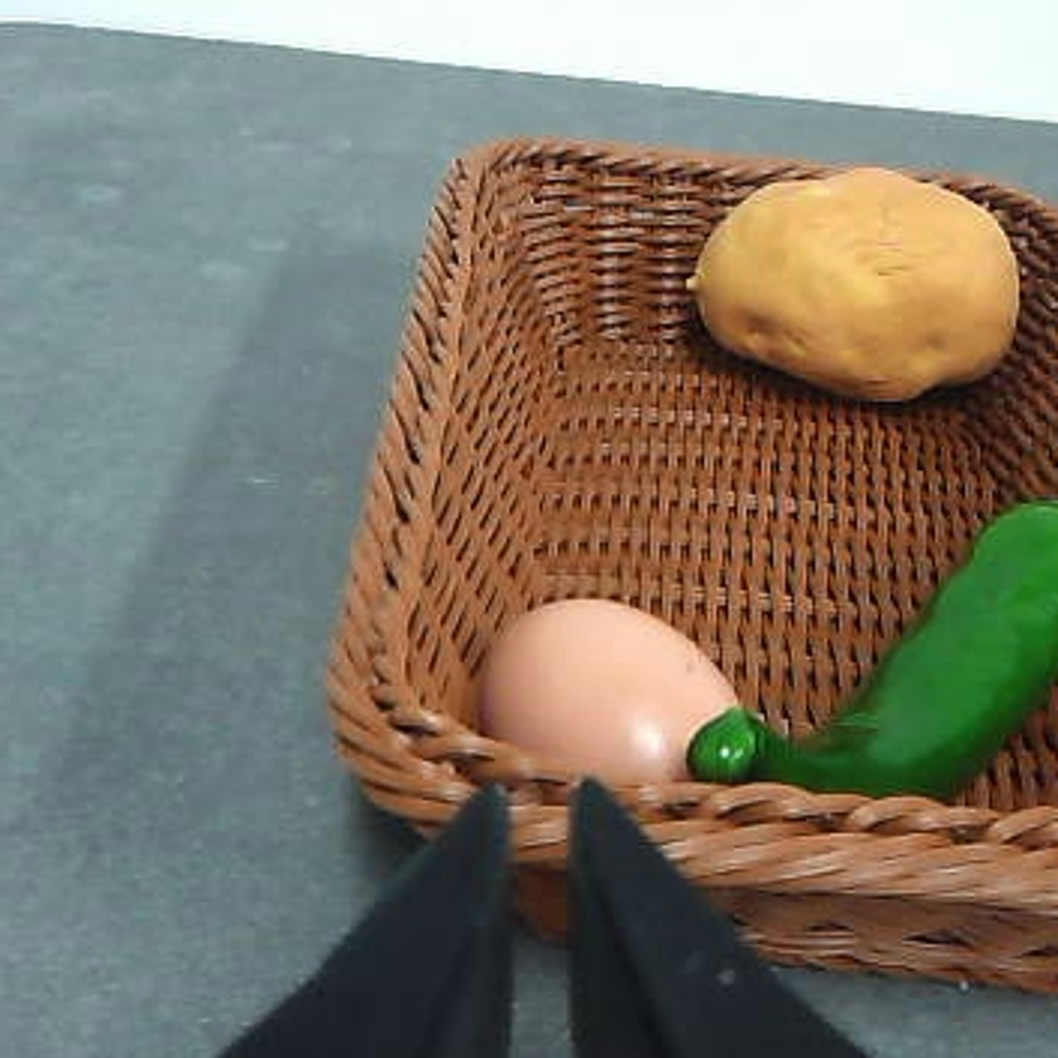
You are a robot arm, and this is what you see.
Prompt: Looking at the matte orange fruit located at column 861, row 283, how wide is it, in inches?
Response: 3.6 in, roughly.

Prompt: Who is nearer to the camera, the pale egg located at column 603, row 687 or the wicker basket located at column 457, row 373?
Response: The closer one is the pale egg.

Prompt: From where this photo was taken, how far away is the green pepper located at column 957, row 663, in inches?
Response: Roughly 10.9 in.

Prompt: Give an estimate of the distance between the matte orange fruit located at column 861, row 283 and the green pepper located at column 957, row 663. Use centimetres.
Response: Around 13.8 cm.

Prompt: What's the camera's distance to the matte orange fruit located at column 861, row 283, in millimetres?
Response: About 378 mm.

